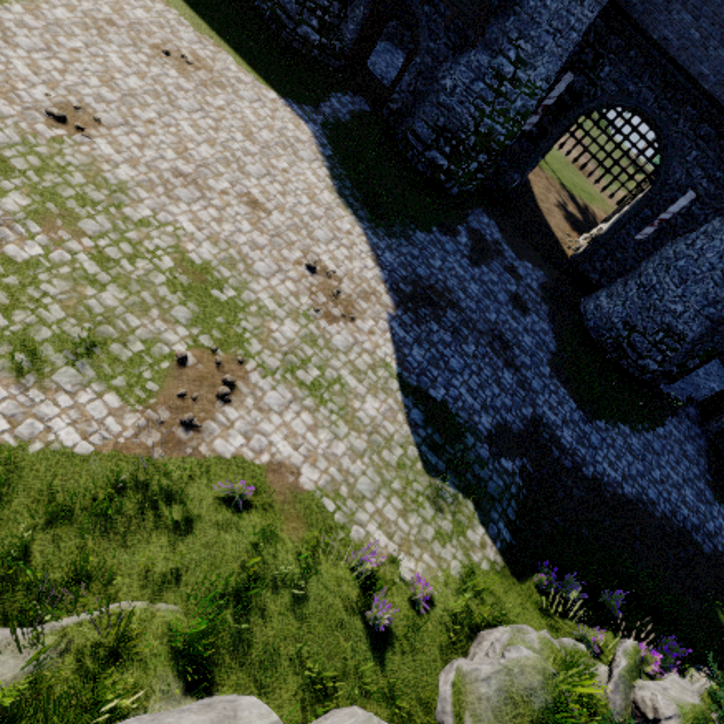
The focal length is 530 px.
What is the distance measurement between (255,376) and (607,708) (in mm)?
9588

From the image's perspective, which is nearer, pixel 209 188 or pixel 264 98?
pixel 209 188

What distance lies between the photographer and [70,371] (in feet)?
32.9

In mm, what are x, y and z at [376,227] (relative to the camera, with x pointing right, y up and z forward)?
(555, 4558, 18056)

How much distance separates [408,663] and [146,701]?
4412mm

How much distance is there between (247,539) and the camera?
949 centimetres

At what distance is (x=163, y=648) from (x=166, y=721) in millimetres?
2189

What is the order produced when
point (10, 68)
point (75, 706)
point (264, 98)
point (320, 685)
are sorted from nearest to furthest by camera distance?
point (75, 706), point (320, 685), point (10, 68), point (264, 98)

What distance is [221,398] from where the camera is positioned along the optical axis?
11210mm

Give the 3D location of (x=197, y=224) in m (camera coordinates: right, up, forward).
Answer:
(-4.09, 3.46, 13.67)

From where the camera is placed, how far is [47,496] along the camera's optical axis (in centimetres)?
874

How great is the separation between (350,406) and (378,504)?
245cm

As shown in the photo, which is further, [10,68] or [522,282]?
[522,282]

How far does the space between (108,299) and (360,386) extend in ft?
19.3

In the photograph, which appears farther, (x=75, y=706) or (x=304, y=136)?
(x=304, y=136)

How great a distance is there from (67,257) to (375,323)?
7.46 meters

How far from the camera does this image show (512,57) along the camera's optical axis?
19.0 metres

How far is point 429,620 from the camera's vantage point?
33.6 feet

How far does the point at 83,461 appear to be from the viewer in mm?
9284

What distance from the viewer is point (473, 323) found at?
1768 centimetres

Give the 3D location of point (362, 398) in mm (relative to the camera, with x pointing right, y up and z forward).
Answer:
(35, -908, 13161)

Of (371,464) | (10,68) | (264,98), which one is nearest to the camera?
(371,464)

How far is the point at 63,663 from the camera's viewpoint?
700cm
